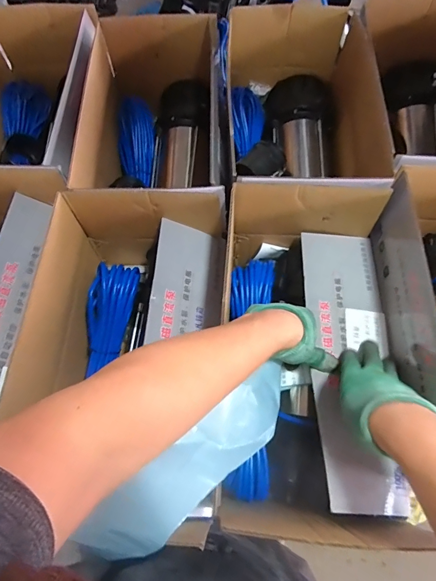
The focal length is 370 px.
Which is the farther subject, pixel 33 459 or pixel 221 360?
pixel 221 360

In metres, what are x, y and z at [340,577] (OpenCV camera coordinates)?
(0.396, 0.928, 1.191)

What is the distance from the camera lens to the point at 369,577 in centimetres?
118.7

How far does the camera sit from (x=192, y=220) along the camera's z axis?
21.56 inches

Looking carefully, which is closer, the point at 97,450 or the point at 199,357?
the point at 97,450

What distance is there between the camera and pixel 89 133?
1.957ft

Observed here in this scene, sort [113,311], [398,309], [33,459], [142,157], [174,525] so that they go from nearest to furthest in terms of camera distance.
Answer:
[33,459] → [174,525] → [398,309] → [113,311] → [142,157]

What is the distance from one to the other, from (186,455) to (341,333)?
0.970 ft

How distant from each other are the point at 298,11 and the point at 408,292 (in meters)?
0.568

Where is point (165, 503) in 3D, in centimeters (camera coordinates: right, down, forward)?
(-4.2, 17.1, 29.5)

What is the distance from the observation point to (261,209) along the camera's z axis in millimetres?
557

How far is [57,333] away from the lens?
50.3 cm

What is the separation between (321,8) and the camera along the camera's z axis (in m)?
0.686

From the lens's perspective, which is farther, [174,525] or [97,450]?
[174,525]

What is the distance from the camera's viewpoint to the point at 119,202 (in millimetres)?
525

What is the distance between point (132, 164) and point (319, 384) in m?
0.557

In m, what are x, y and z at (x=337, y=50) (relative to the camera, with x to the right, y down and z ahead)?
(0.244, -0.489, 0.750)

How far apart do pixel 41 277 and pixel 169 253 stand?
0.173 m

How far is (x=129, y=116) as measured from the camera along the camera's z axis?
2.483 ft

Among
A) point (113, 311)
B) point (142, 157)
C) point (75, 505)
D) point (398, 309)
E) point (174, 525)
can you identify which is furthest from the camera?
point (142, 157)

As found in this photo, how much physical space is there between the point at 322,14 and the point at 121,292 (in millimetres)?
639

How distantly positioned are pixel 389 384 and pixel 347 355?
102 millimetres

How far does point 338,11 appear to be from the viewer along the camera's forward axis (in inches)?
27.29
